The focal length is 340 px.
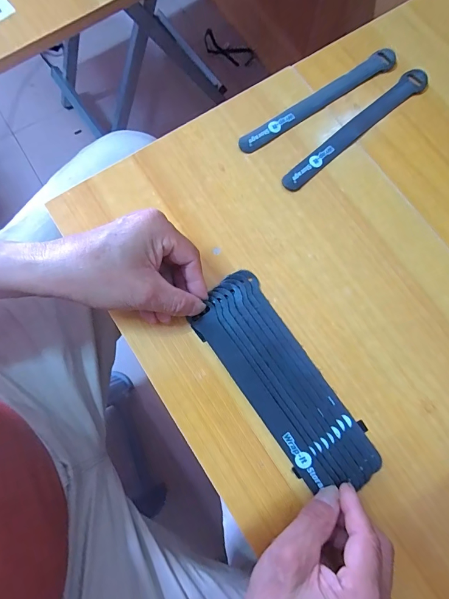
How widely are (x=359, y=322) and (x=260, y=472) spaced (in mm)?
154

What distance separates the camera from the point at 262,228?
33.2 cm

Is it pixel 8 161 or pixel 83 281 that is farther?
pixel 8 161

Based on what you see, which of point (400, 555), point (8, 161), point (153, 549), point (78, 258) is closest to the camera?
point (78, 258)

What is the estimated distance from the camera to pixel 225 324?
300 millimetres

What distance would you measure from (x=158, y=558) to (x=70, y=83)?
1.053m

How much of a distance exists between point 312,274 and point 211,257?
0.316ft

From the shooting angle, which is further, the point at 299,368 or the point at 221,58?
the point at 221,58

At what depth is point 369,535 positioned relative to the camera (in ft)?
0.750

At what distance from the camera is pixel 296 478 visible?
0.282 metres

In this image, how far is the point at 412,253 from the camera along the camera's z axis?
327 mm

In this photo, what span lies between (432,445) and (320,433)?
9.5 centimetres

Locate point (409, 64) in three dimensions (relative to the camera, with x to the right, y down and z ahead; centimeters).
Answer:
(20.4, -25.8, 38.0)

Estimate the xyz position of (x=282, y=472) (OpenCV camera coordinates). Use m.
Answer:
(0.048, 0.142, 0.283)

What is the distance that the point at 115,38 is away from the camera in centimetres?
95.0

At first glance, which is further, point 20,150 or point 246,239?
point 20,150

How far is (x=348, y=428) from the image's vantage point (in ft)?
0.946

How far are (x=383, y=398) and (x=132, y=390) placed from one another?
600mm

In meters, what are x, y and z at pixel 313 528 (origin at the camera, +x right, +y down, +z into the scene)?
(0.061, 0.158, 0.239)

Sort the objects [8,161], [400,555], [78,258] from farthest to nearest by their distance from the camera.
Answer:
[8,161] → [400,555] → [78,258]

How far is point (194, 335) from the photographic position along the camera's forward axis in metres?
0.308

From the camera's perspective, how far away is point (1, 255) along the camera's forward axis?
0.242m

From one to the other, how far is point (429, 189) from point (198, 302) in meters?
0.258
